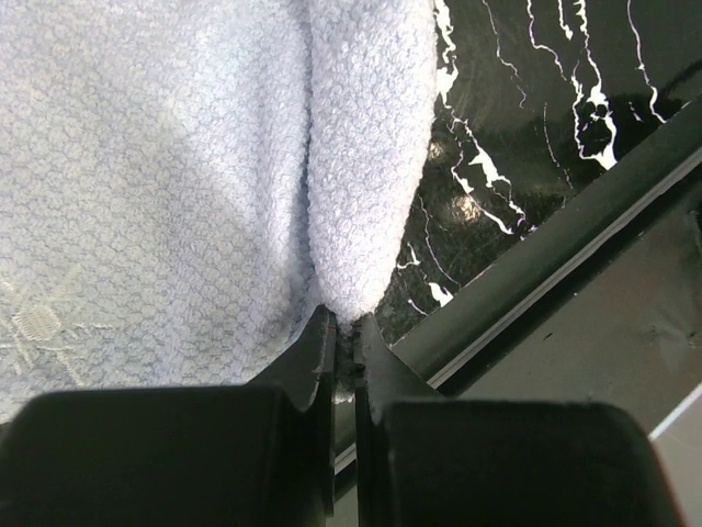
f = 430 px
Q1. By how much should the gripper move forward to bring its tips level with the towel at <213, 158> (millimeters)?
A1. 33 mm

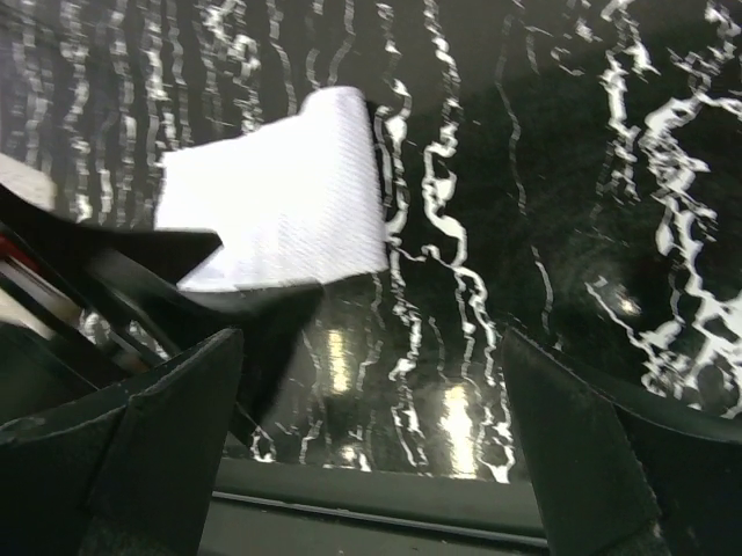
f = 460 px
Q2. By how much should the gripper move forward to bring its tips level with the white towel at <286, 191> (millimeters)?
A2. 215 mm

